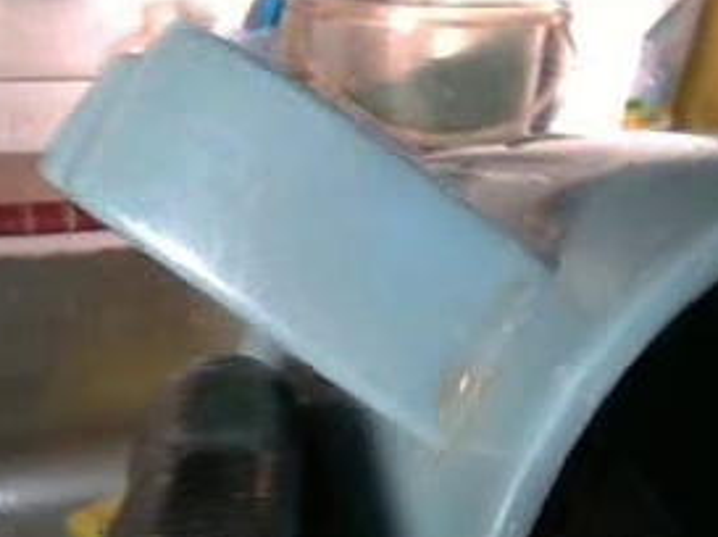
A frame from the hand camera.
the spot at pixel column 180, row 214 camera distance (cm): 8
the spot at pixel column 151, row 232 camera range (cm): 8
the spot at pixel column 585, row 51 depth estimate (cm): 52
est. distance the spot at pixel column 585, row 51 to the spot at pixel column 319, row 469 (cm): 46
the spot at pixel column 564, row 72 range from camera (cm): 52
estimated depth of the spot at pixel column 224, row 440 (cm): 8
